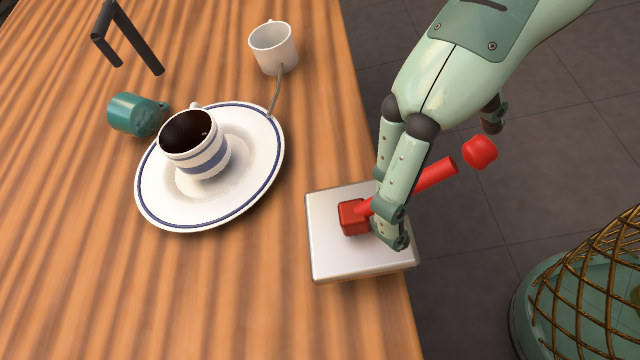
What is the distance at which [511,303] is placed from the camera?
3.437ft

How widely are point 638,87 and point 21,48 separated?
209.5 cm

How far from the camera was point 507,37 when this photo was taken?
14.0 centimetres

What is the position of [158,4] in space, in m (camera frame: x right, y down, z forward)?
(-0.444, -0.482, 1.016)

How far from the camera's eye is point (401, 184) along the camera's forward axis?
166mm

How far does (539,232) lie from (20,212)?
4.489 ft

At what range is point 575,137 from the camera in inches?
53.29

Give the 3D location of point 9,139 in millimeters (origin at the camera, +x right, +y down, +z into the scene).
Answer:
(-688, -90, 819)

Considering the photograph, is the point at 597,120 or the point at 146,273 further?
the point at 597,120

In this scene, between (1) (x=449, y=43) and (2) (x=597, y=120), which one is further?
(2) (x=597, y=120)

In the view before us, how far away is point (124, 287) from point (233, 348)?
8.10 inches

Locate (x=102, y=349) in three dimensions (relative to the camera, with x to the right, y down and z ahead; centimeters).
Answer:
(-29.5, 23.0, 50.1)

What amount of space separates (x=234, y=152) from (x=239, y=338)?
1.003ft

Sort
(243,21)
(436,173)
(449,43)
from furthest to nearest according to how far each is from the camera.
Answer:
1. (243,21)
2. (436,173)
3. (449,43)

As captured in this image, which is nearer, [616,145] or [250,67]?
[250,67]

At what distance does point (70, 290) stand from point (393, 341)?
0.486 metres

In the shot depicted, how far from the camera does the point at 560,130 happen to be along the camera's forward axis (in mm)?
1383

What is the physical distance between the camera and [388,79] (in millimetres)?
1727

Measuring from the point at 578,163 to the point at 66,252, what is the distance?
1501mm

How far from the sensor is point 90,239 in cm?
61.2

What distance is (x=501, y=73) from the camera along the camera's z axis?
145 millimetres

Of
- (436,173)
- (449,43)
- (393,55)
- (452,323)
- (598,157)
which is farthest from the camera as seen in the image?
(393,55)

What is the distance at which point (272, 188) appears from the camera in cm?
58.7
